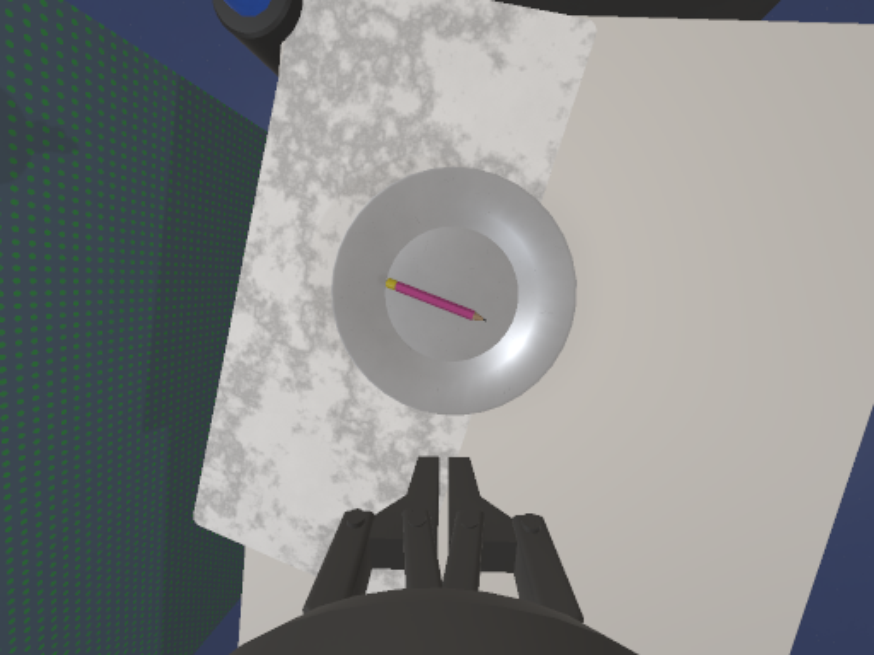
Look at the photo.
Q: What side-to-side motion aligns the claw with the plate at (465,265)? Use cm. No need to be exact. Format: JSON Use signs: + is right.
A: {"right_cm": 2}
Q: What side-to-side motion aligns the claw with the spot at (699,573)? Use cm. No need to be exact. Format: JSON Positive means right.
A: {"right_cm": 26}
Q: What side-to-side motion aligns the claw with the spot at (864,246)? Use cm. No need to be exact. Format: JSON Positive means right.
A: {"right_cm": 35}
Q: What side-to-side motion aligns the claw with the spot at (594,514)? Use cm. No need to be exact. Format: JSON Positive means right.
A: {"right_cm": 16}
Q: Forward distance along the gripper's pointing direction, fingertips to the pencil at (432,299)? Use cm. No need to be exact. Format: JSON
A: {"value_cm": 26}
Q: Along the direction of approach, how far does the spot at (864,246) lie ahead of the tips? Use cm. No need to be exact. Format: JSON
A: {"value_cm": 23}
